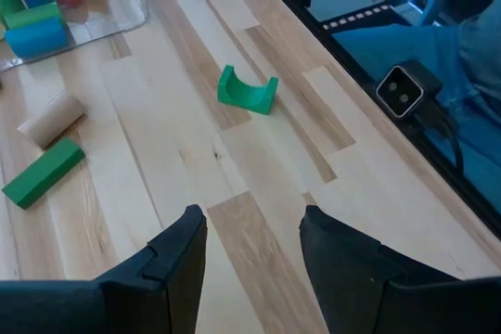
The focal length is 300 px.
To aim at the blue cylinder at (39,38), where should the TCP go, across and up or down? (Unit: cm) 22.5 centimeters to the left, 8.1 centimeters up.
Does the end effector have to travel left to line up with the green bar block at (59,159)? Yes.
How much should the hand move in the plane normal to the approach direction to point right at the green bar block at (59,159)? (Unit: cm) 16.8 centimeters to the left, 3.2 centimeters down.
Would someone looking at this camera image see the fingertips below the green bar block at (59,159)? Yes.
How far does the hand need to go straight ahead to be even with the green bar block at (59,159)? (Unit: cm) Roughly 17.5 centimeters.
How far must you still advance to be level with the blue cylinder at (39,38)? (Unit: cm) Roughly 27.8 centimeters.
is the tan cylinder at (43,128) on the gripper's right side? No.
